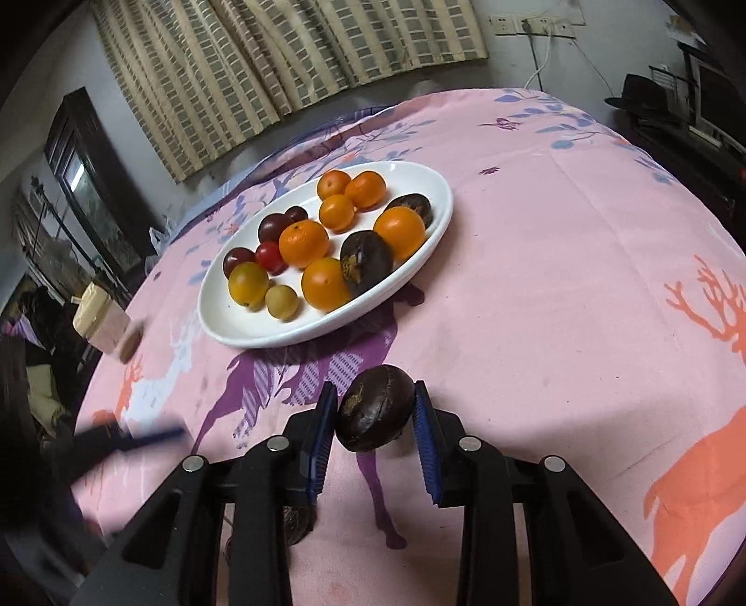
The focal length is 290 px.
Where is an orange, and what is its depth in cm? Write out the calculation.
Position in the image: (304, 243)
Edges: (281, 255), (325, 229)
Span in the image = sqrt((325 - 281)**2 + (255 - 229)**2) = 51 px
Physical span ~ 4.4 cm
Depth = focal length * physical span / span in the image = 290 * 4.4 / 51 = 25.0 cm
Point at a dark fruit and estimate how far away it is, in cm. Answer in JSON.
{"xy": [376, 407], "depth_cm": 10.2}
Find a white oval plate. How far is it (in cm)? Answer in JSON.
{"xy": [229, 322], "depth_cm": 23.4}
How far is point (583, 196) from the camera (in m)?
0.186
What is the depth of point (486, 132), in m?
0.343
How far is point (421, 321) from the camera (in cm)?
18.0
